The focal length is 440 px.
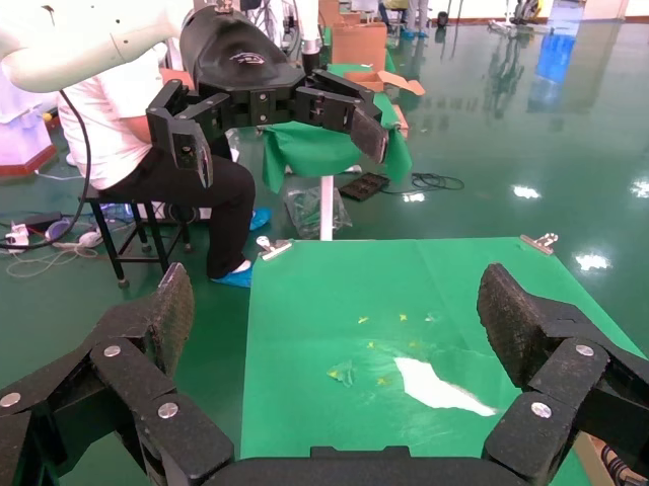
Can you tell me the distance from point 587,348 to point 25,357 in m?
1.754

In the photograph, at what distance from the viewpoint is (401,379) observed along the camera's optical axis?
65.7cm

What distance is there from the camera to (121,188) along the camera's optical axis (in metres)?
1.204

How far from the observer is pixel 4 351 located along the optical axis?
145.8 centimetres

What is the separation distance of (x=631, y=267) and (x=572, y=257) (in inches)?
9.11

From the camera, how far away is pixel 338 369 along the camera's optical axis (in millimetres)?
673

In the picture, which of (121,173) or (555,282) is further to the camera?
(121,173)

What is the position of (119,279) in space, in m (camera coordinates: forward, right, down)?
(1.759, -0.838, 0.151)

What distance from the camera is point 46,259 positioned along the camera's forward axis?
6.217ft

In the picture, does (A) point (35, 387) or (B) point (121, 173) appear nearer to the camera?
(A) point (35, 387)

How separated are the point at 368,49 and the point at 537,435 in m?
3.309

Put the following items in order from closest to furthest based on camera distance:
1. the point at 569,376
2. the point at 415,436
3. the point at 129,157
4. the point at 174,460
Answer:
the point at 174,460 → the point at 569,376 → the point at 415,436 → the point at 129,157

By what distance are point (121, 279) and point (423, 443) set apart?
1.529 metres

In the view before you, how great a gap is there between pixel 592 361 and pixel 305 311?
2.289 ft

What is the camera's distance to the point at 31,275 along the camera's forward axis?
179.7 centimetres

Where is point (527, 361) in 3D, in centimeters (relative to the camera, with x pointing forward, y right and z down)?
(11.9, 5.4, 3.2)

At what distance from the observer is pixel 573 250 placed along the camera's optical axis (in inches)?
81.09

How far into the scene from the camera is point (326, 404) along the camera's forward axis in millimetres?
620

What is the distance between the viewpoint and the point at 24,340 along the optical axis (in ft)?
4.926

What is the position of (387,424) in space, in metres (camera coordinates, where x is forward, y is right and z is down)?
(0.593, 0.084, 0.244)

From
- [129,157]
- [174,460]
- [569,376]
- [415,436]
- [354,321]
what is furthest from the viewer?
[129,157]

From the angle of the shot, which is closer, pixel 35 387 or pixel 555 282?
pixel 35 387

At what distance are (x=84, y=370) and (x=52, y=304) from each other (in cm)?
187.3
